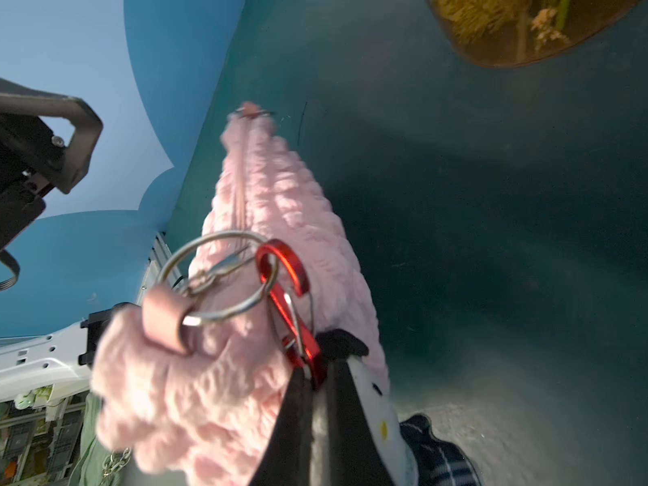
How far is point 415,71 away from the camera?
0.921ft

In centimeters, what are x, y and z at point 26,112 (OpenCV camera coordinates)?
(-16.0, -6.5, 13.3)

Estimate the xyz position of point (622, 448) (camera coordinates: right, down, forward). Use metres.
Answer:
(0.166, 0.107, 0.170)

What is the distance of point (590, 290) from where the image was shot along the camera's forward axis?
0.604ft

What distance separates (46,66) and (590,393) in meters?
0.796

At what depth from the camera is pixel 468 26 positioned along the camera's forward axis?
0.697 ft

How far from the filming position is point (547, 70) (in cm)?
21.0

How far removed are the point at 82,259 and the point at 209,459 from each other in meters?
0.731

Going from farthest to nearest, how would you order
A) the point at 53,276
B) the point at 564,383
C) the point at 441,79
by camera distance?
the point at 53,276 → the point at 441,79 → the point at 564,383

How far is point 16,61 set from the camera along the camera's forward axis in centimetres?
41.3

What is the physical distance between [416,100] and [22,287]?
86.0cm

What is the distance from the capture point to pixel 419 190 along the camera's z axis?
262 mm

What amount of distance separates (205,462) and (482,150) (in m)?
0.269

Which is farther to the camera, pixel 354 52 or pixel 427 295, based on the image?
pixel 354 52

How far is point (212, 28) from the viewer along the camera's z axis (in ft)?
1.797

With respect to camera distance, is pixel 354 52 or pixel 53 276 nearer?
pixel 354 52

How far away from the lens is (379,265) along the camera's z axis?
0.278 meters

